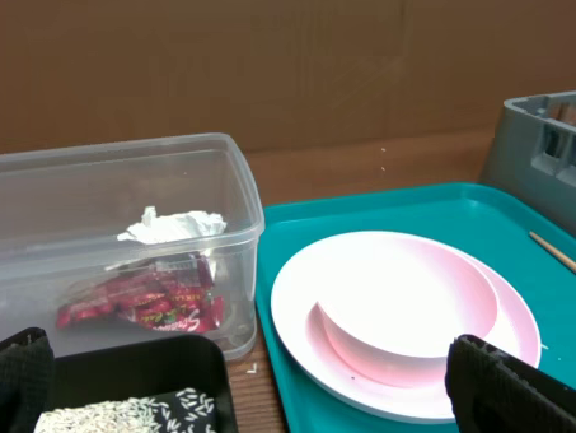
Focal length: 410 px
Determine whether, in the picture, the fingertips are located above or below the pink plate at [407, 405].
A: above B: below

A

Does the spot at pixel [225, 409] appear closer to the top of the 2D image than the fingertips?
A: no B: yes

A

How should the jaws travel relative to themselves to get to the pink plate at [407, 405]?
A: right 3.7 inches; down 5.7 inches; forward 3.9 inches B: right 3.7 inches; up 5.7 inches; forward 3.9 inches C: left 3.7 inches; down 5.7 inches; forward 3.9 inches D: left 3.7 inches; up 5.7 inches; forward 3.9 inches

A

